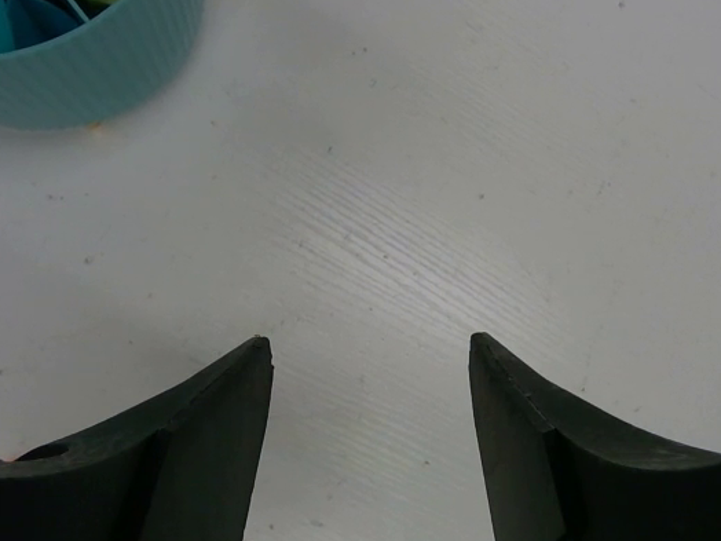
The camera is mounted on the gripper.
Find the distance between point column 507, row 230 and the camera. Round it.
30 centimeters
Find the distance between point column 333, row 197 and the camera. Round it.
29 centimeters
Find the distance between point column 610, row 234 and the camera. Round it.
31 centimeters
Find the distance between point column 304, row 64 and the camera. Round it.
29 centimeters
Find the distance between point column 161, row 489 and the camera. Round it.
8 centimeters
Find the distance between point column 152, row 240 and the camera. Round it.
27 centimeters
